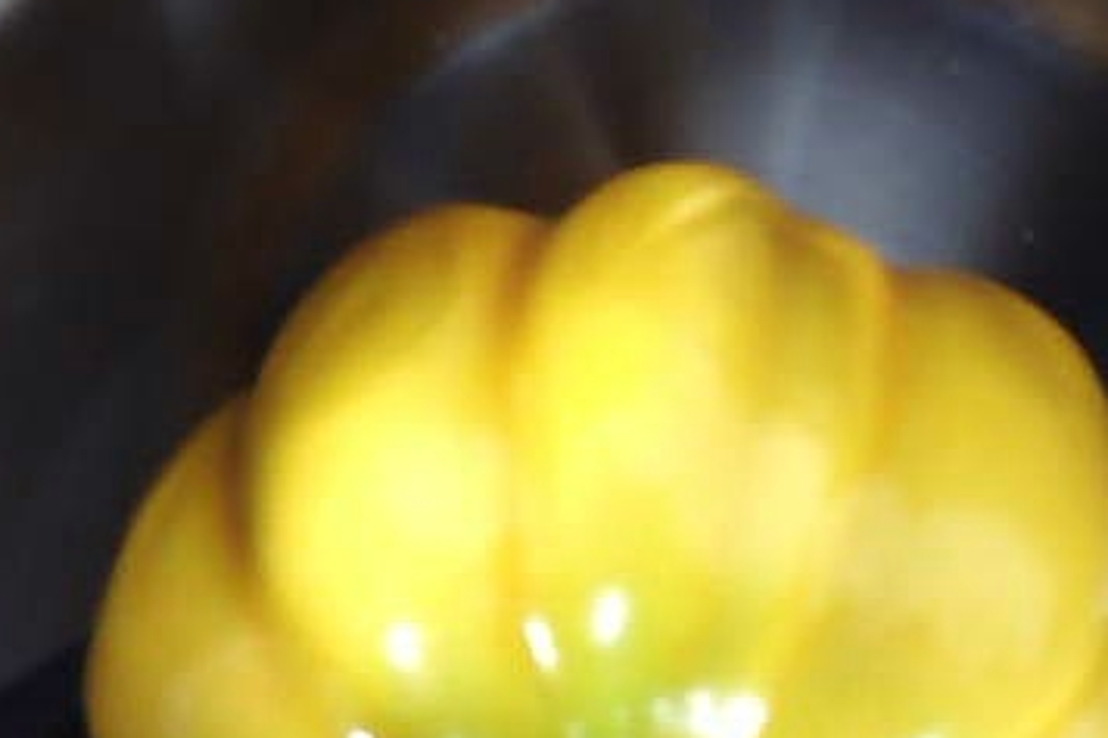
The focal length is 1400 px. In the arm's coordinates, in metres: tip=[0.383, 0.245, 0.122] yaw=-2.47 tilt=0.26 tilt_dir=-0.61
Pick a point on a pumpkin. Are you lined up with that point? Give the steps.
Pumpkin: pixel (645, 608)
Where the gripper would land: (646, 632)
Error right in the image ≈ 0.004 m
Error up in the image ≈ 0.019 m
Image right, in the arm's axes = (cos(yaw), sin(yaw)) = (cos(-2.47), sin(-2.47)) = (-0.783, -0.622)
Image up, in the arm's axes = (-sin(yaw), cos(yaw)) = (0.622, -0.783)
Move = error right × image right + error up × image up = 0.004 × (-0.783, -0.622) + 0.019 × (0.622, -0.783) = (0.009, -0.017) m
Target = tip + move = (0.383, 0.245) + (0.009, -0.017) = (0.392, 0.228) m
Distance to move = √(0.009² + (-0.017)²) = 0.019 m
Lined up (within 0.02 m)? 0.019 < 0.02, so yes
